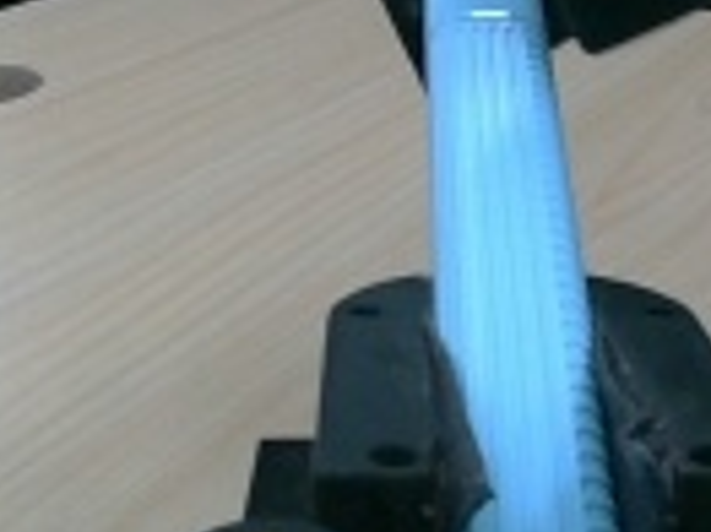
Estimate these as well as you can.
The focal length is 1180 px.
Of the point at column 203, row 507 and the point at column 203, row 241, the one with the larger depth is the point at column 203, row 241.
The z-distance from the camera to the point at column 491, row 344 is 4 inches.
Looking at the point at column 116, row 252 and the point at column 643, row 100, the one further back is the point at column 643, row 100.
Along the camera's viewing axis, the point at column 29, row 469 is 10 inches out.
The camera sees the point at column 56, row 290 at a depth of 13 inches.
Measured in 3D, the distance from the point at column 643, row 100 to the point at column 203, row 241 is 8 inches.
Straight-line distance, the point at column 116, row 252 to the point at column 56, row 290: 1 inch.
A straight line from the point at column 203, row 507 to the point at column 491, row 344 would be 7 inches long.
